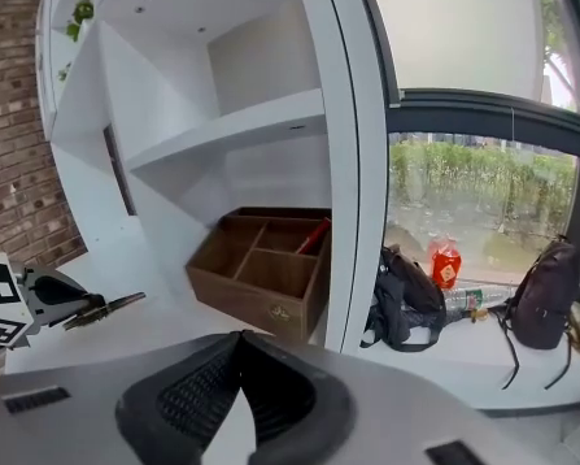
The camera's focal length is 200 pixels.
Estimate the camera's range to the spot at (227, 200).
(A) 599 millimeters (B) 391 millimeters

B

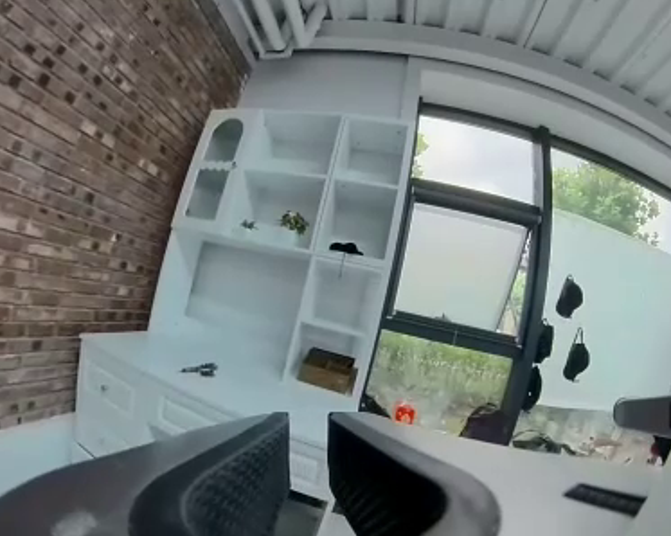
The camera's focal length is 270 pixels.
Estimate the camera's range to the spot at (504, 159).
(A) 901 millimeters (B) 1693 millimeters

B

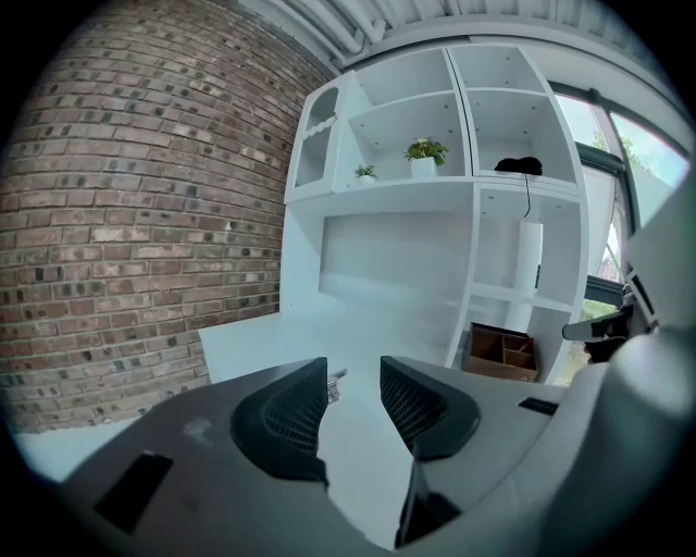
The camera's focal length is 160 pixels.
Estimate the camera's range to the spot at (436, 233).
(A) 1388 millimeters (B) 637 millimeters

B

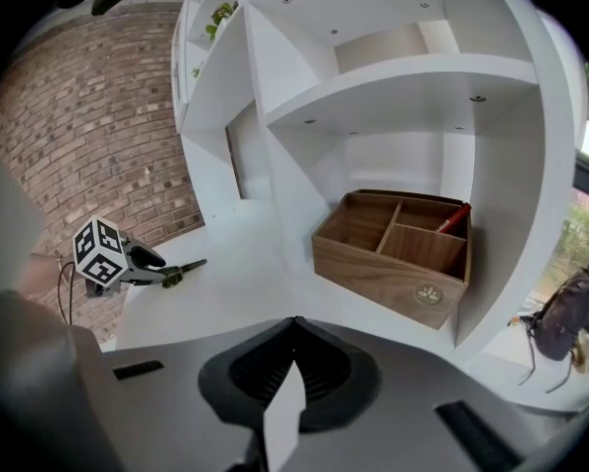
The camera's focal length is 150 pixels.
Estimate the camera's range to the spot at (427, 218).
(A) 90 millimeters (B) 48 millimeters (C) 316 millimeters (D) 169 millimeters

D

